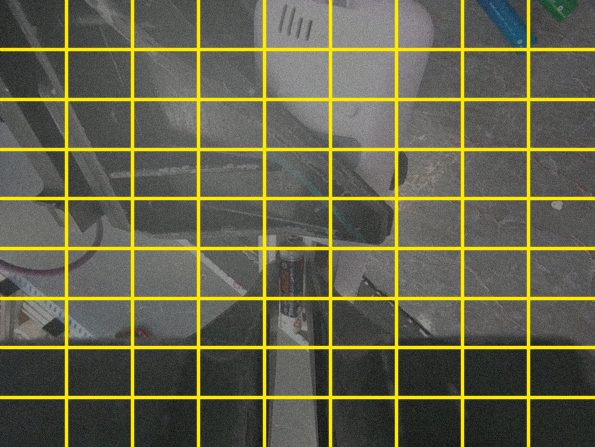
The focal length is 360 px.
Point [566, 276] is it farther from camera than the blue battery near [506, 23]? Yes
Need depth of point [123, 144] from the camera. 10.3 centimetres
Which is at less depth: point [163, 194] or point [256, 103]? Point [256, 103]
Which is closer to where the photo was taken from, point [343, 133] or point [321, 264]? Point [343, 133]
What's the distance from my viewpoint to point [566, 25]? 19.3 centimetres
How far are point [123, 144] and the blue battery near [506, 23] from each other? 20.6 centimetres
